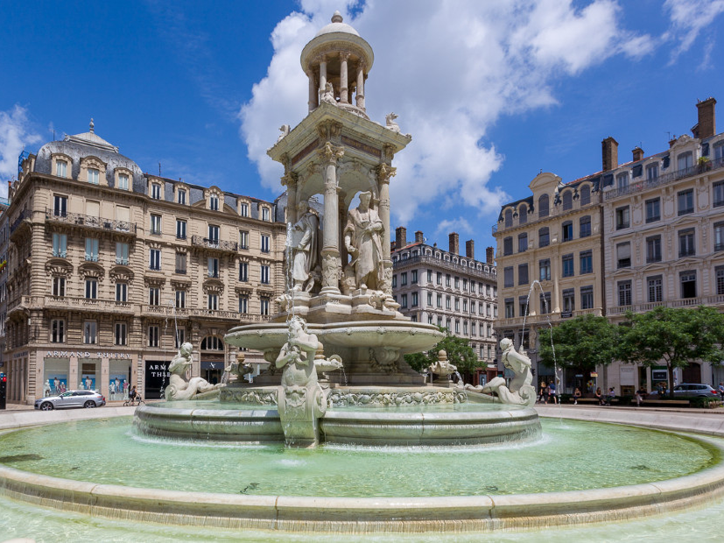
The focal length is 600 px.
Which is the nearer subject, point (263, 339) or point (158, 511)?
point (158, 511)

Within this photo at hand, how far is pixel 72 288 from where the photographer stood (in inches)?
1861

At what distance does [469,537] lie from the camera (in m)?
5.38

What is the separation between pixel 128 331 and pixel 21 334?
8525mm

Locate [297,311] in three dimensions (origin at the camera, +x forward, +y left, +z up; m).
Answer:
(14.30, 1.56, -0.96)

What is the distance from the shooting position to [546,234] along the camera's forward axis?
57543mm

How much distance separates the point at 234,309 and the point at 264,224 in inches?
369

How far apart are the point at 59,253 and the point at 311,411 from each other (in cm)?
4490

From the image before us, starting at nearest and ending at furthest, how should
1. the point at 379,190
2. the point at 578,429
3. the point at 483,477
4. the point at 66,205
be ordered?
the point at 483,477
the point at 578,429
the point at 379,190
the point at 66,205

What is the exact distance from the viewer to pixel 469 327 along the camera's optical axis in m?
80.2

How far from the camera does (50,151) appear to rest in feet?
157

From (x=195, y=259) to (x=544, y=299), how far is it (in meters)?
32.7

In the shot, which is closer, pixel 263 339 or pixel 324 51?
pixel 263 339

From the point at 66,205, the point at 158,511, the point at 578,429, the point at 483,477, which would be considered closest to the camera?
the point at 158,511

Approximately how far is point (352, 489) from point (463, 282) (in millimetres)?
74798

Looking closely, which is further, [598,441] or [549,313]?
[549,313]

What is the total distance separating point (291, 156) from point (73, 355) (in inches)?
1473

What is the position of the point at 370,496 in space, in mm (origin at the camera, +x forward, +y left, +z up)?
(6109, -88, -2298)

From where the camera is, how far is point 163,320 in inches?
2030

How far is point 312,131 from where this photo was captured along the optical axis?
15840 mm

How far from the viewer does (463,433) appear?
9.17 m

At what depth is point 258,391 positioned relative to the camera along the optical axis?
37.1 feet

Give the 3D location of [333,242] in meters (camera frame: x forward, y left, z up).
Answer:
(15.06, 0.73, 0.74)
